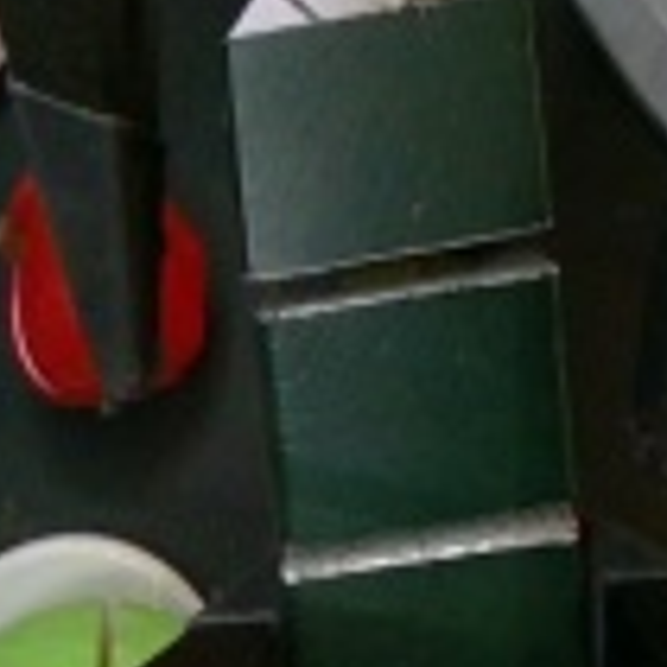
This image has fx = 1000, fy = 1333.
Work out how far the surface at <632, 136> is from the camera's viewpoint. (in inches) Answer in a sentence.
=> The z-distance from the camera to the surface at <632, 136> is 16.0 inches.
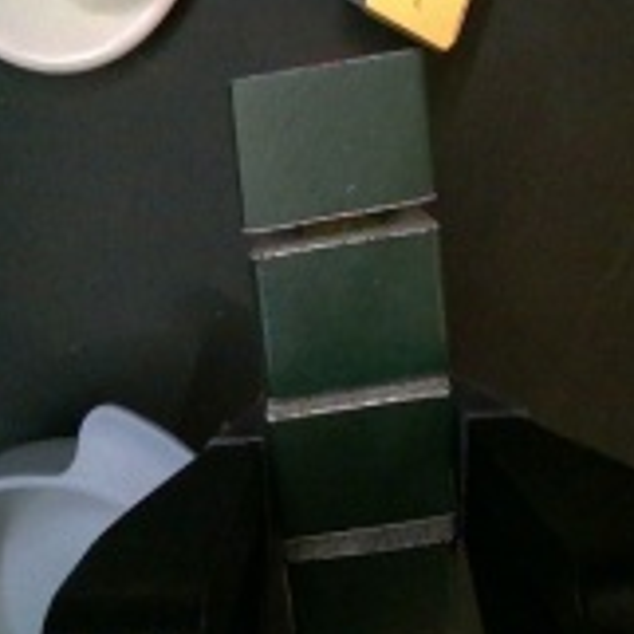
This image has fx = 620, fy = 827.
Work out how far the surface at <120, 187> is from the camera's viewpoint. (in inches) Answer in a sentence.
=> The z-distance from the camera to the surface at <120, 187> is 10.8 inches.
